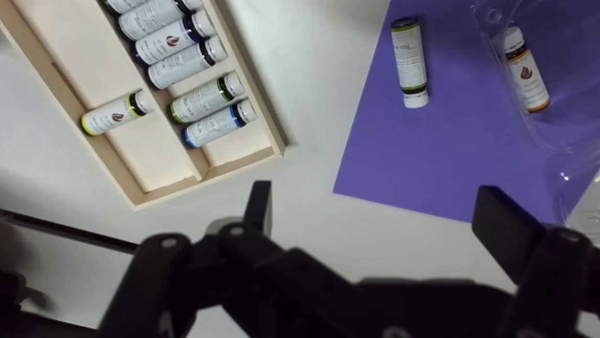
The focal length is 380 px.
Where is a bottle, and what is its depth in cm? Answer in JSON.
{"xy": [410, 64], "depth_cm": 33.6}
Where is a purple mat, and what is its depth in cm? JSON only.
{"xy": [451, 163], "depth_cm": 39.8}
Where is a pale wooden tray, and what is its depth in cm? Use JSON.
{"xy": [43, 23], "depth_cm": 35.7}
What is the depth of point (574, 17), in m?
0.334
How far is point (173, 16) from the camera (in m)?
0.330
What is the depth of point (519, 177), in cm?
40.2
